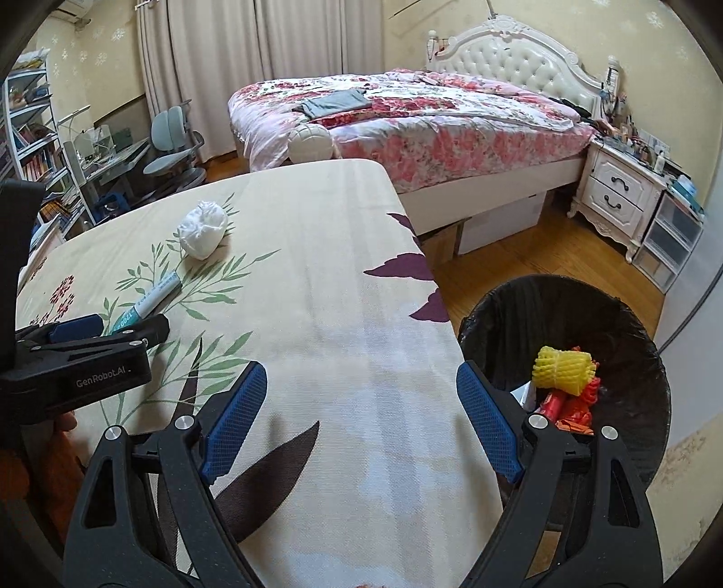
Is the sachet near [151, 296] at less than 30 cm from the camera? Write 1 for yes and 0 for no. 1
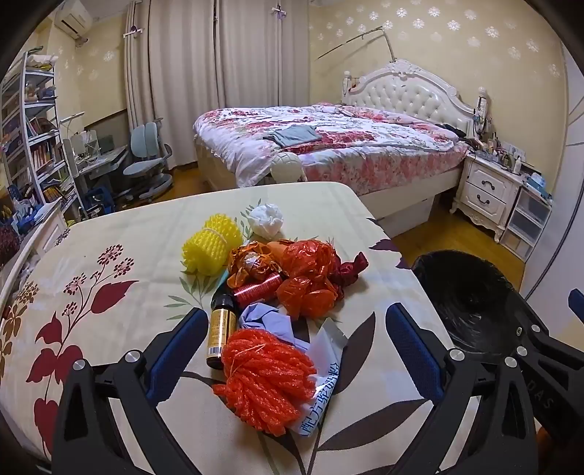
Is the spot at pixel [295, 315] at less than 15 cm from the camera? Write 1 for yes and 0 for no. 0
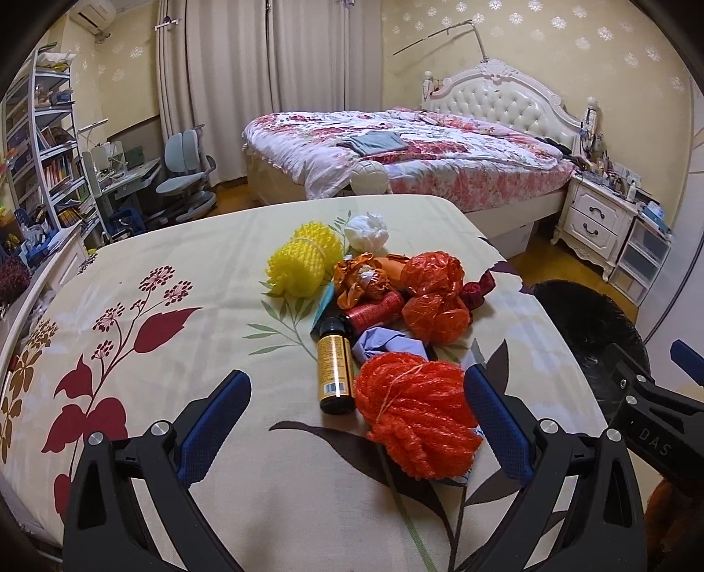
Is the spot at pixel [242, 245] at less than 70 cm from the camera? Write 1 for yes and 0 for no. 1
